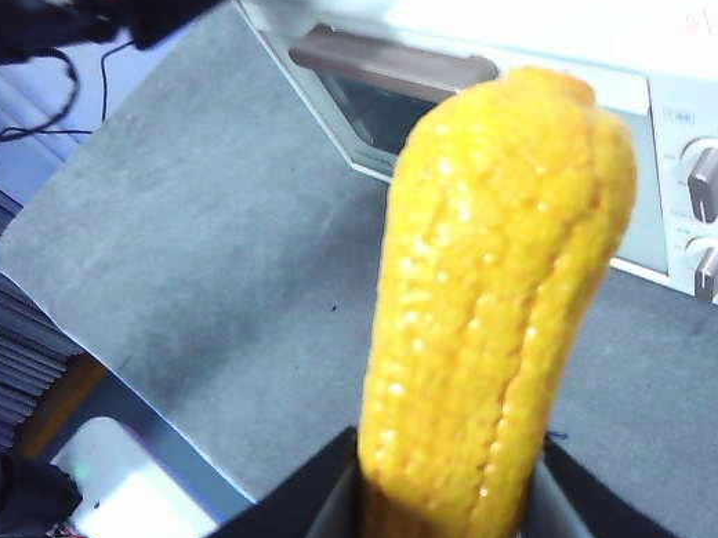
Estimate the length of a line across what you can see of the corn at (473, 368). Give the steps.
Physical size ≈ 3.1 cm
Edge pixels: (372, 345), (557, 388)
Apparent size = √((557 − 372)² + (388 − 345)²) = 190 px
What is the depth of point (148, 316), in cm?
60.4
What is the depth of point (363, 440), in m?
0.11
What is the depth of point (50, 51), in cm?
31.1
